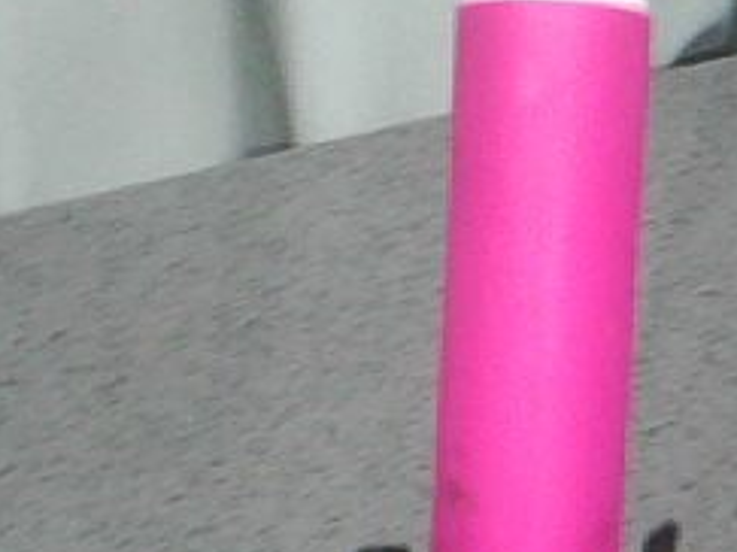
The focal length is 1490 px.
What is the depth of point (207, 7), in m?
0.51
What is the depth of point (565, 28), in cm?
10.0
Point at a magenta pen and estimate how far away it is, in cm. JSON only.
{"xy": [550, 47], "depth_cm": 10.0}
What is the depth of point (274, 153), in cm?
57.4
